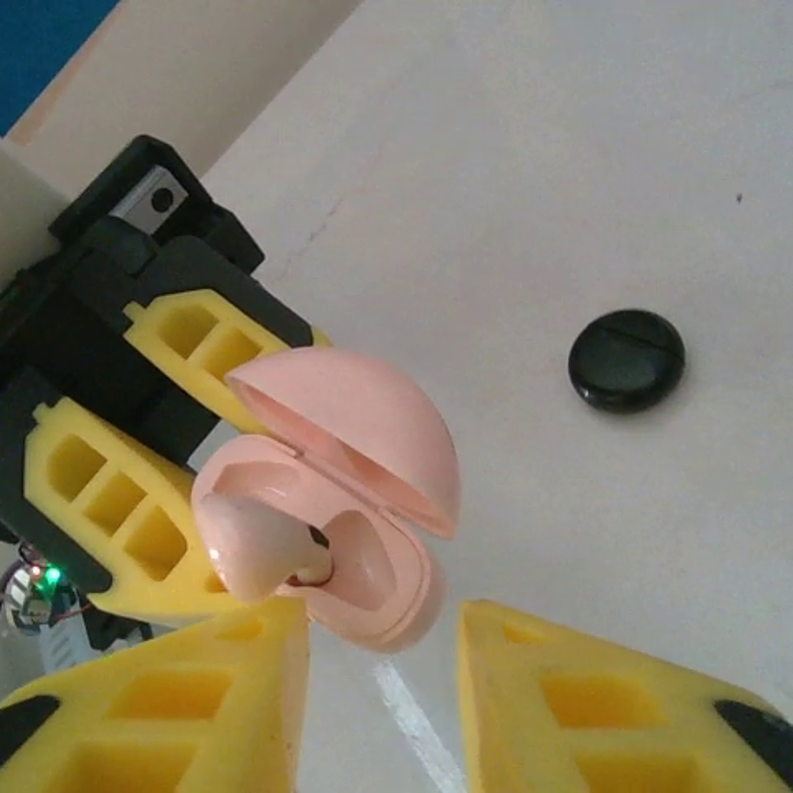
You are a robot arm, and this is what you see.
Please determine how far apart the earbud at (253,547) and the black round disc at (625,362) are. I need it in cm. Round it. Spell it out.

Twenty-three centimetres

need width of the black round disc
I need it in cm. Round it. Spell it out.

Five centimetres

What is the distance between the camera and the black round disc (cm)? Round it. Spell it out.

Twenty-eight centimetres

